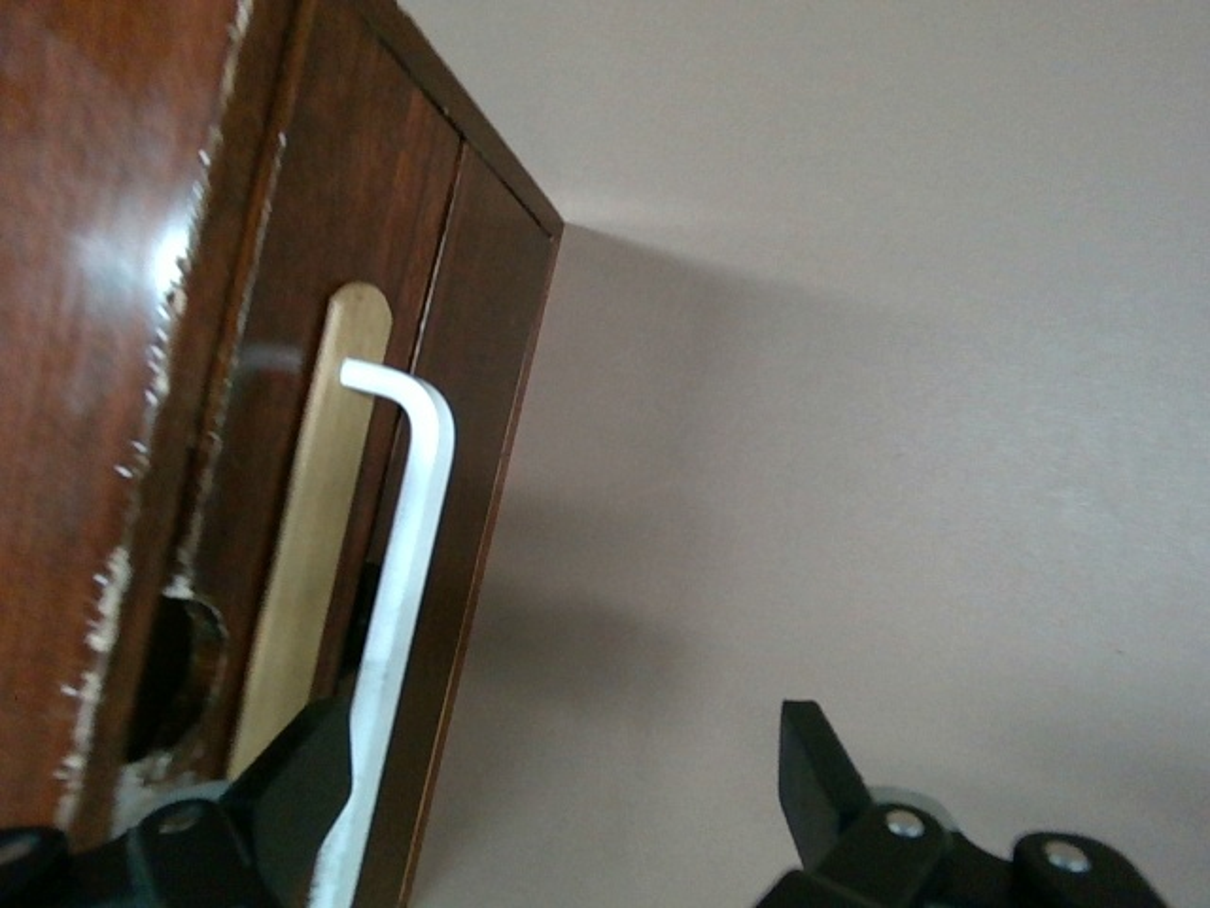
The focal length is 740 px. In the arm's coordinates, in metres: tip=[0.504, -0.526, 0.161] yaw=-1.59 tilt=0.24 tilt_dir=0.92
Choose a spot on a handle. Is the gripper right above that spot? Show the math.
Handle: pixel (407, 570)
Where the gripper would land: (664, 619)
Gap right in the picture ≈ -0.044 m
Gap up in the picture ≈ 0.037 m
Picture right, in the arm's axes = (cos(yaw), sin(yaw)) = (cos(-1.59), sin(-1.59)) = (-0.019, -1.000)
Picture up, in the arm's axes = (-sin(yaw), cos(yaw)) = (1.000, -0.019)
Move = gap right · picture right + gap up · picture up = -0.044 · (-0.019, -1.000) + 0.037 · (1.000, -0.019) = (0.038, 0.043) m
New position = tip + move = (0.504, -0.526) + (0.038, 0.043) = (0.542, -0.483) m
Distance to move = √(0.038² + 0.043²) = 0.057 m
Lined up (within 0.02 m)? 0.057 ≥ 0.02, so no
